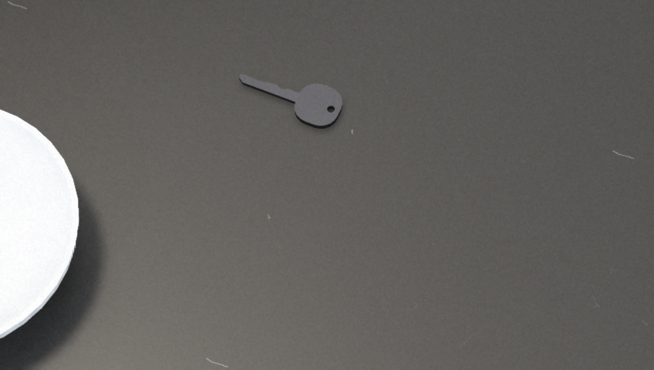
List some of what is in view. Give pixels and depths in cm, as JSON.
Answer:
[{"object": "key", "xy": [305, 101], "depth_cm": 100.1}]

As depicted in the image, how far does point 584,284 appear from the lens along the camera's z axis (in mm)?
956

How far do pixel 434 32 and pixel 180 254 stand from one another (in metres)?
0.184

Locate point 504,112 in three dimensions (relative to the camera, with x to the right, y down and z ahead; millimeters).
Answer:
(93, -38, 1000)

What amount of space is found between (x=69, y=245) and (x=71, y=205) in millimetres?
24

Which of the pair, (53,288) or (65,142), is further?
(65,142)

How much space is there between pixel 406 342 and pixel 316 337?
44 millimetres

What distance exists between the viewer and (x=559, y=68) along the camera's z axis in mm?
1011

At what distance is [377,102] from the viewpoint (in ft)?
3.293

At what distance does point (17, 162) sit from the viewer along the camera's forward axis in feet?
3.194

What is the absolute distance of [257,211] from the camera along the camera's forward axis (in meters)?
0.977

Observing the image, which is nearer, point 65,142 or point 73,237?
point 73,237

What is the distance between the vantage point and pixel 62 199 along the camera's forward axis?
95.6 centimetres

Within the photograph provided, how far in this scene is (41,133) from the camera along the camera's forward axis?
3.136 ft

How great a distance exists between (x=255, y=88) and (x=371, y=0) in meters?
0.082

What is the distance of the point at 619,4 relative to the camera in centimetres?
102.8

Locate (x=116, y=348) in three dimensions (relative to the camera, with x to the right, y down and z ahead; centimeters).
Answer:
(-10.4, 8.1, 94.5)
